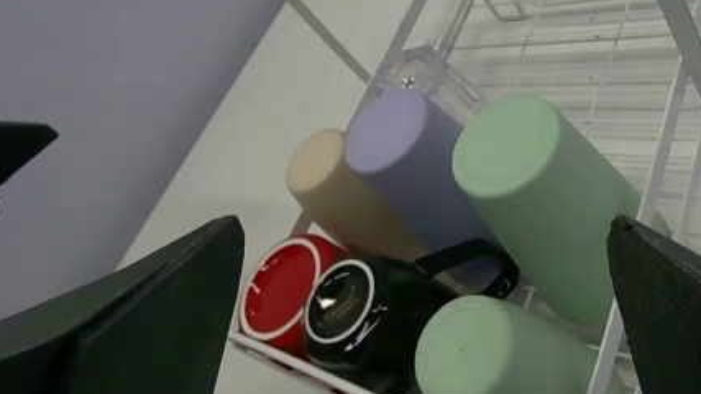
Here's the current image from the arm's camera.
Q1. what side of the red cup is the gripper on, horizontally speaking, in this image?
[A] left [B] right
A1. [B]

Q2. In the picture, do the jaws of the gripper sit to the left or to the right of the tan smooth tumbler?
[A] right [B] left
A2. [A]

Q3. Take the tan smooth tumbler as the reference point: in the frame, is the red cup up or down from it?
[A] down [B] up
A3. [A]

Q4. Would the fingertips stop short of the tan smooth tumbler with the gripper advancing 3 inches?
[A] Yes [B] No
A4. [A]

